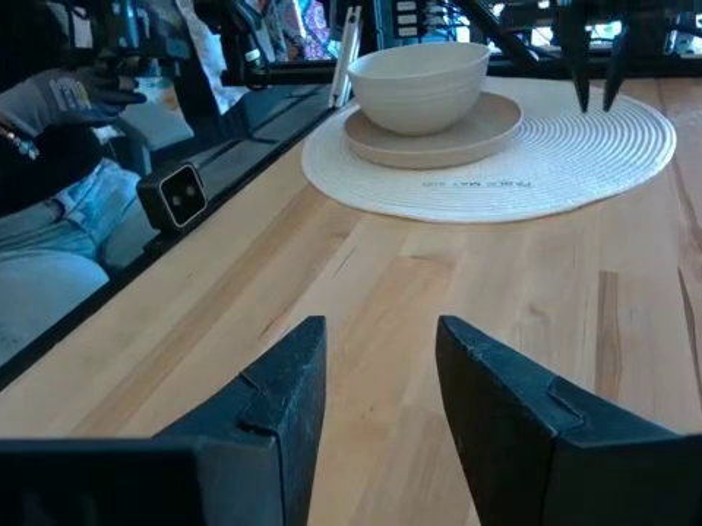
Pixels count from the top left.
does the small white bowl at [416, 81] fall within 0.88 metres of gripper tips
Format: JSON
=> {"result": true}
